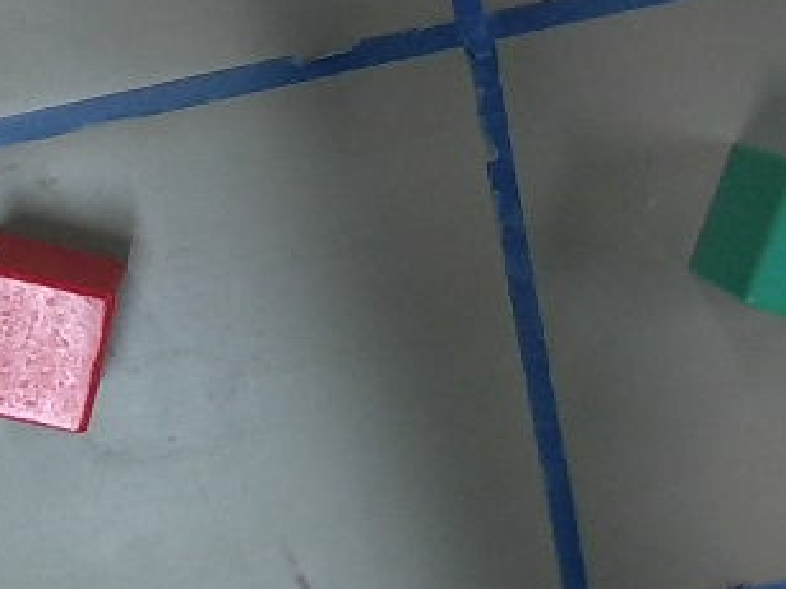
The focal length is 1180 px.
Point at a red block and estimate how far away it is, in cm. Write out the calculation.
Location: (31, 319)
Endpoints: (10, 417), (49, 245)
Apparent size = sqrt((49 - 10)^2 + (417 - 245)^2) = 176 px
Physical size: about 6.1 cm
Distance = focal length * physical size / apparent size = 1180 * 6.1 / 176 = 40.9 cm
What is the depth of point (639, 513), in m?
0.455
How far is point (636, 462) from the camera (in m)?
0.450
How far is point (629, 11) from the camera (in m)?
0.410
